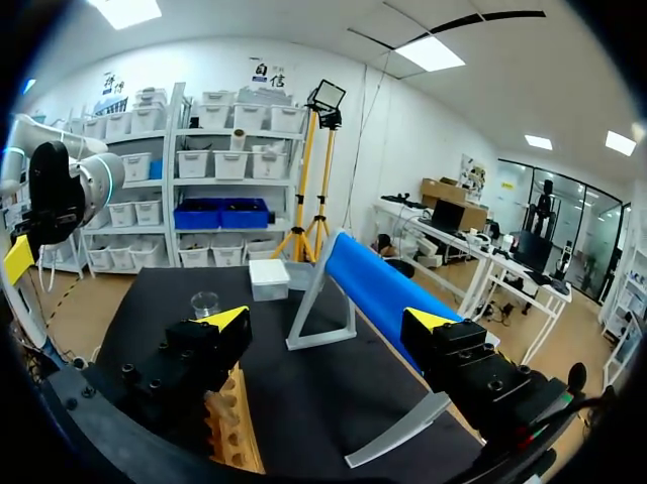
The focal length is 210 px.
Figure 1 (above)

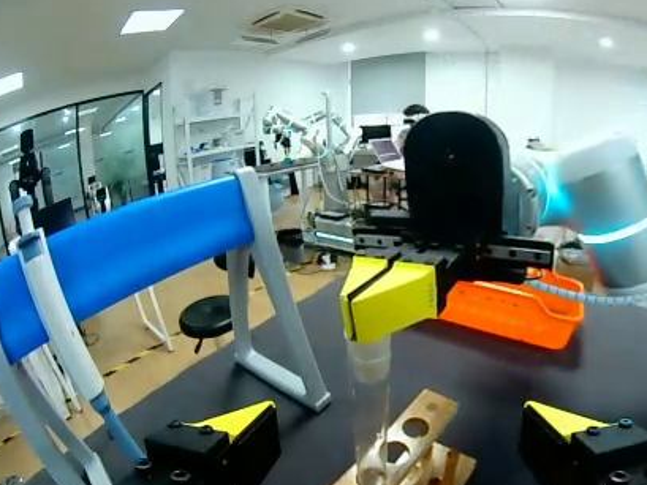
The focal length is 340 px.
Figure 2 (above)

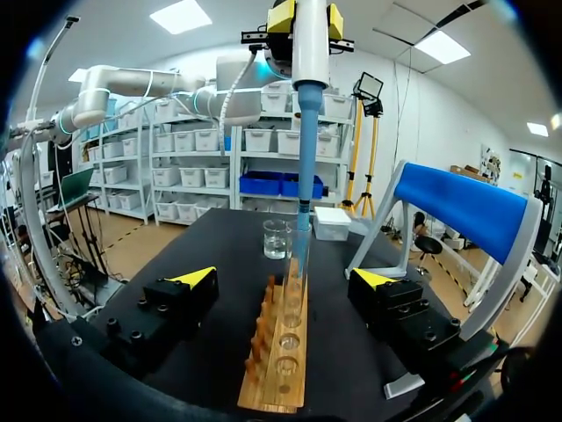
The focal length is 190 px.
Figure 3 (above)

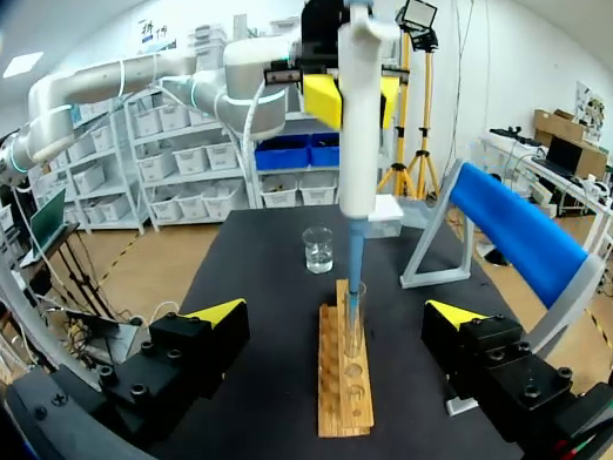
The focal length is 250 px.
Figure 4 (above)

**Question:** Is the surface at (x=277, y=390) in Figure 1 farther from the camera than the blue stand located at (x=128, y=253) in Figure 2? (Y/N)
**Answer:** Y

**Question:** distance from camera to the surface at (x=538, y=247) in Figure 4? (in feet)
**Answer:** 0.6

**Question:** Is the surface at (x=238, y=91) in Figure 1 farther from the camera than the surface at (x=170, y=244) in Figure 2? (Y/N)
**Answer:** Y

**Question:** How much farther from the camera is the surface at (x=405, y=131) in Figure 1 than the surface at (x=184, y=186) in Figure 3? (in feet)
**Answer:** 2.4

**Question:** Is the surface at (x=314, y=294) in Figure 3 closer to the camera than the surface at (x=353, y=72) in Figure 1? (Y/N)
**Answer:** Y

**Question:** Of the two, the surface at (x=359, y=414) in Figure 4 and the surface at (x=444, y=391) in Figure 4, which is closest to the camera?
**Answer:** surface at (x=359, y=414) in Figure 4

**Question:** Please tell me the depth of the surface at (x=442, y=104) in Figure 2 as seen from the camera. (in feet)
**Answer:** 16.7

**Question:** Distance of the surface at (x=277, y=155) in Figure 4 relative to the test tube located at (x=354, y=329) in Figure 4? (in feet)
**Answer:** 5.4

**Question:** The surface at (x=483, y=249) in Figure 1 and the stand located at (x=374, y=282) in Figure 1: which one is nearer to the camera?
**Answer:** stand located at (x=374, y=282) in Figure 1

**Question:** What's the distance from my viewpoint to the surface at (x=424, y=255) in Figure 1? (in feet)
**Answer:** 9.1

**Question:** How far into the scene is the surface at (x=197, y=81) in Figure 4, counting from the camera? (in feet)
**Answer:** 1.5

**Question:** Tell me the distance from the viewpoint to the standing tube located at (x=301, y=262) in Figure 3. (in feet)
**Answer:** 0.5

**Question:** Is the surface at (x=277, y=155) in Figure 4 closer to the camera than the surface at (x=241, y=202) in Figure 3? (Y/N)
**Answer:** Y

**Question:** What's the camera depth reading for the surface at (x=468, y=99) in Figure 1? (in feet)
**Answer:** 7.3

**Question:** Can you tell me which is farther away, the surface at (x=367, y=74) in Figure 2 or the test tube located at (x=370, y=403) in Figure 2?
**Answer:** surface at (x=367, y=74) in Figure 2

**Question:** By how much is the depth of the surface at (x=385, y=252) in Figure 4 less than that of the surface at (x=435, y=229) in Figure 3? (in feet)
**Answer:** 4.5

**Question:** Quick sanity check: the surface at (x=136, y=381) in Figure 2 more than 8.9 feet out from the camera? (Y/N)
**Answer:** N

